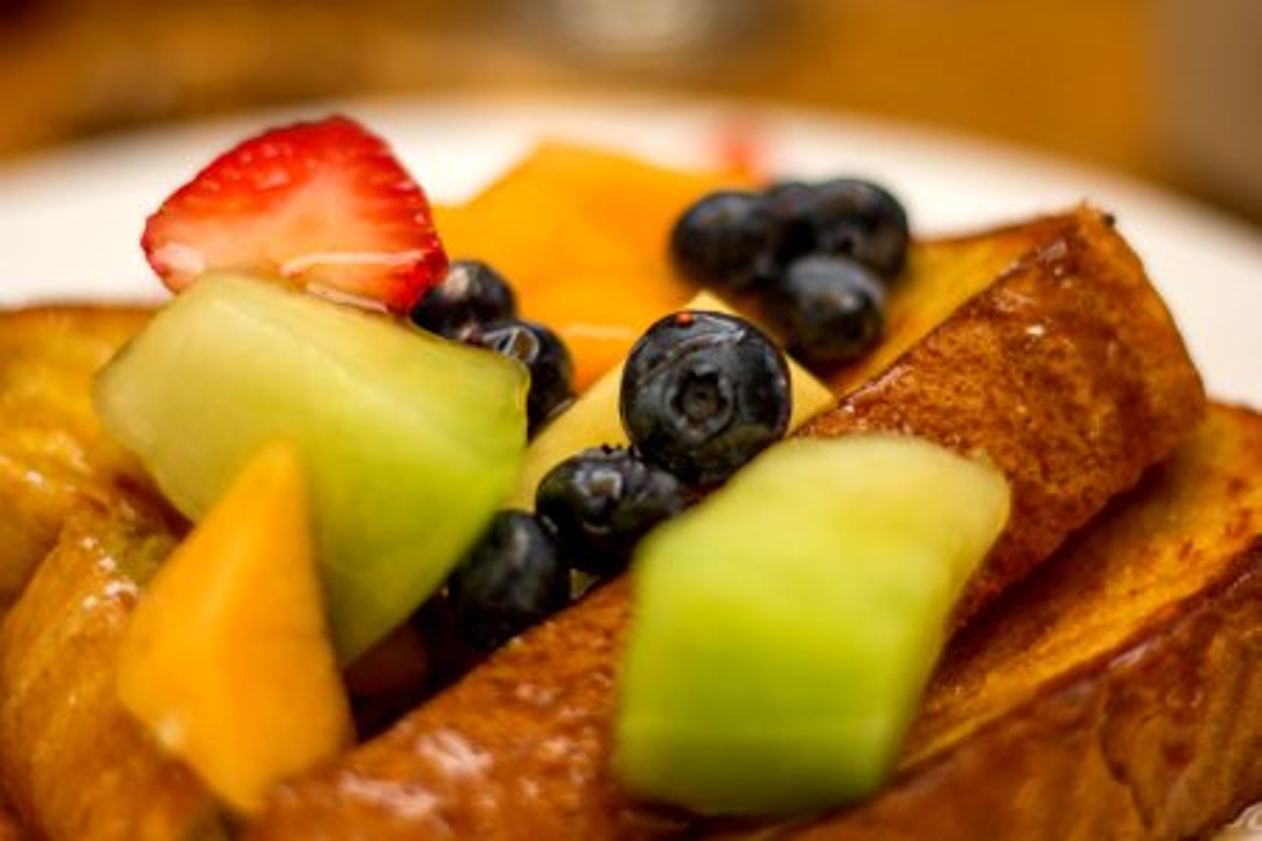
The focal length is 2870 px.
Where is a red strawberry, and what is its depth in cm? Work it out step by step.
Position in the image: (304, 217)
Endpoints: (150, 217), (433, 225)
Size in the image = √((433 - 150)² + (225 - 217)²) = 283 px
Real size ≈ 2.8 cm
Distance from the camera = focal length × real size / size in the image = 2870 × 2.8 / 283 = 28.4 cm
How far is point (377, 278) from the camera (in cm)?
27.7
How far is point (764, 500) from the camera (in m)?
0.242
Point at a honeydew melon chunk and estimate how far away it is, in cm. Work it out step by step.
Position in the image: (349, 433)
Endpoints: (136, 343), (494, 506)
Size in the image = √((494 - 136)² + (506 - 343)²) = 393 px
Real size ≈ 3.5 cm
Distance from the camera = focal length × real size / size in the image = 2870 × 3.5 / 393 = 25.6 cm
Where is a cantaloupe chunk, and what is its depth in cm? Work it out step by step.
Position in the image: (239, 640)
Endpoints: (231, 805), (265, 447)
Size in the image = √((265 - 231)² + (805 - 447)²) = 360 px
Real size ≈ 3.1 cm
Distance from the camera = focal length × real size / size in the image = 2870 × 3.1 / 360 = 24.7 cm
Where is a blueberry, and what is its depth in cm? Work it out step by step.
Position in the image: (705, 396)
Endpoints: (657, 463), (752, 326)
Size in the image = √((752 - 657)² + (463 - 326)²) = 167 px
Real size ≈ 1.6 cm
Distance from the camera = focal length × real size / size in the image = 2870 × 1.6 / 167 = 27.5 cm
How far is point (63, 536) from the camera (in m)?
0.276
